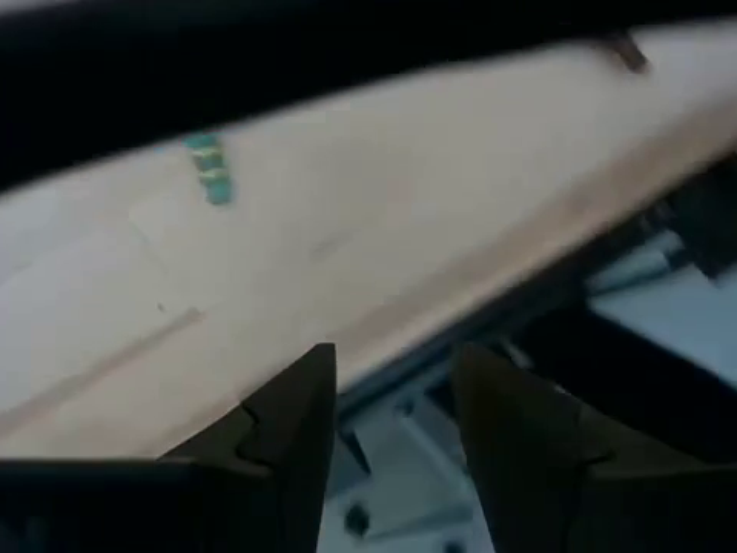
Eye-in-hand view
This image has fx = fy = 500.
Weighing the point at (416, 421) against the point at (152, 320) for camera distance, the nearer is the point at (152, 320).
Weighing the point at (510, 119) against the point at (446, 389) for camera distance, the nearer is the point at (510, 119).
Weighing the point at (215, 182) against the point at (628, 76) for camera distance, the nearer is the point at (215, 182).
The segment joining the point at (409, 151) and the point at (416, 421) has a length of 11 cm.
